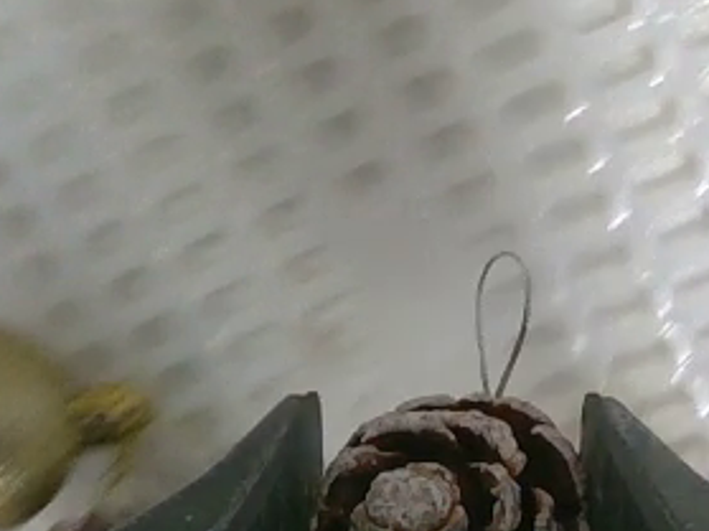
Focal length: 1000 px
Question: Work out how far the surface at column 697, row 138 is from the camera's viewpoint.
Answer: 0.169 meters

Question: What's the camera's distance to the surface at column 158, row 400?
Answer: 0.197 meters

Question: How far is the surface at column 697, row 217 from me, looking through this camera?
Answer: 0.172 meters

